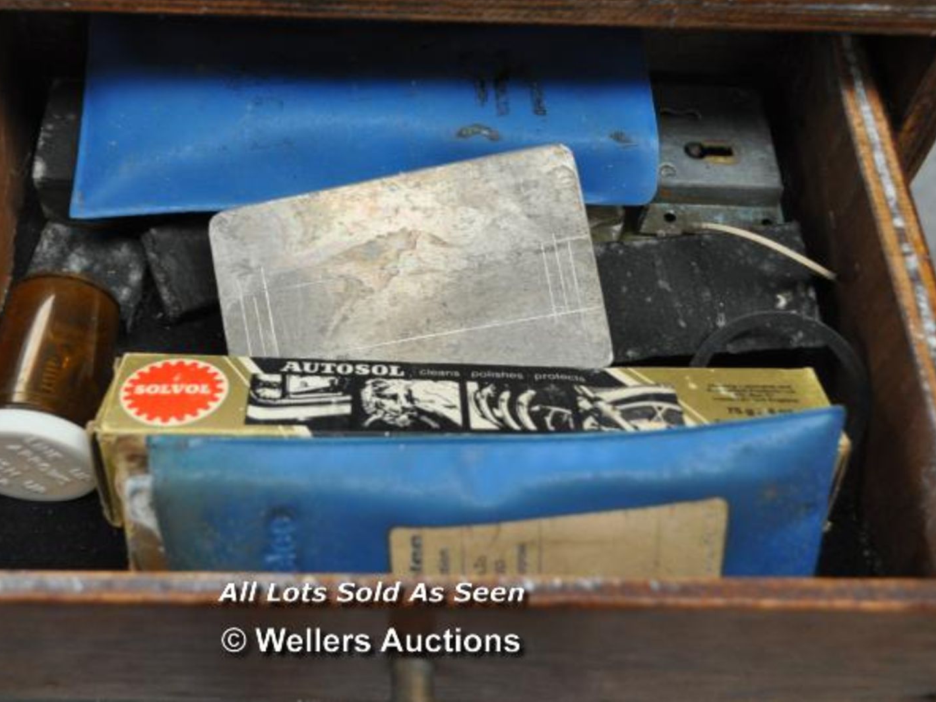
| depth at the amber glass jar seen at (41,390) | 44.2 cm |
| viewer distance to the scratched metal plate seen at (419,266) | 45.7 cm |
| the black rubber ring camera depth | 45.0 cm |
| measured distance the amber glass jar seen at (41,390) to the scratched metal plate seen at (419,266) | 9.2 cm |
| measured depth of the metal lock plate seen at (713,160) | 49.6 cm |
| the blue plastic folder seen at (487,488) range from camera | 40.0 cm |
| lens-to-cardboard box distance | 42.2 cm |
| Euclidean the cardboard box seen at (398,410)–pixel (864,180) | 12.5 cm |
